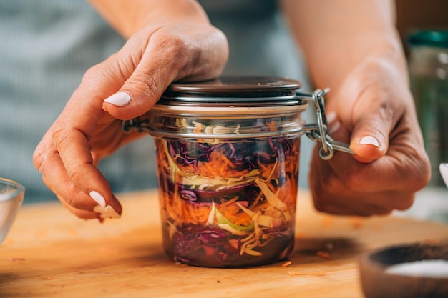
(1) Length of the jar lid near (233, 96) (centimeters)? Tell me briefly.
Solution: About 9.8 centimetres, I think.
